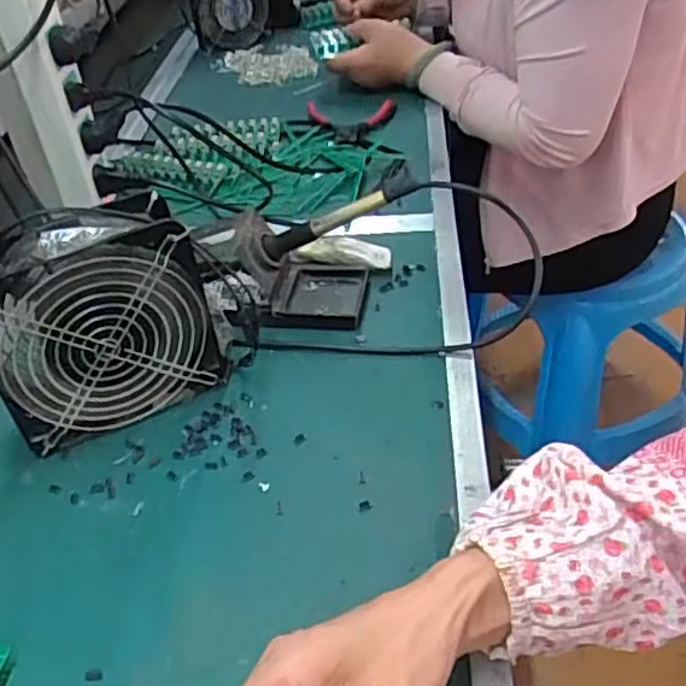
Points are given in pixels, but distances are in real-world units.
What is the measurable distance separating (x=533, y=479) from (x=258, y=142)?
1.901 feet

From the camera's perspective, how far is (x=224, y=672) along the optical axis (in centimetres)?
39.4

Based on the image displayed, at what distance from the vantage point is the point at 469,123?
2.990 feet

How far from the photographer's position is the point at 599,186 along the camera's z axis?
944mm

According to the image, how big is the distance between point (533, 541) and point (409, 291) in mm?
316

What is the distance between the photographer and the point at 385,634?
1.034 feet

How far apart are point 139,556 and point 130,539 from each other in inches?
0.59

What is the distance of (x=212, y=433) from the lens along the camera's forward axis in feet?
1.71

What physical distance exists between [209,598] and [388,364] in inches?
8.67

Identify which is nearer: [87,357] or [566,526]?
[566,526]

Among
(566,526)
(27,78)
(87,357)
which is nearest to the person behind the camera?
(566,526)

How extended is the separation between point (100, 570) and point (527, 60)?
66.5 cm

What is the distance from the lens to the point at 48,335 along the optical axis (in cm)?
46.3

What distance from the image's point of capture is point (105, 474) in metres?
0.50

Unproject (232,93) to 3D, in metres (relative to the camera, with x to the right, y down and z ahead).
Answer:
(-0.158, -0.355, 1.027)

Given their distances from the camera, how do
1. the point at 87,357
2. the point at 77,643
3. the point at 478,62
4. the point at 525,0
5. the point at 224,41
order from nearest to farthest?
the point at 77,643 < the point at 87,357 < the point at 525,0 < the point at 478,62 < the point at 224,41

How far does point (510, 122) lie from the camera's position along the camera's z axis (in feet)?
2.96

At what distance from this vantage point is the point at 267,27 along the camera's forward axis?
115.7cm

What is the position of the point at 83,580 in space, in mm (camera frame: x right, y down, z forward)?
(-158, 145, 441)

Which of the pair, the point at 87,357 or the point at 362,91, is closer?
the point at 87,357

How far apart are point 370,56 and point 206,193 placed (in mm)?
300

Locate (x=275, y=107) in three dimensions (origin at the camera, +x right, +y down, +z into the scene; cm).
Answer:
(-9.5, -32.7, 100.9)

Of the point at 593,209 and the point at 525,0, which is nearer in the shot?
the point at 525,0
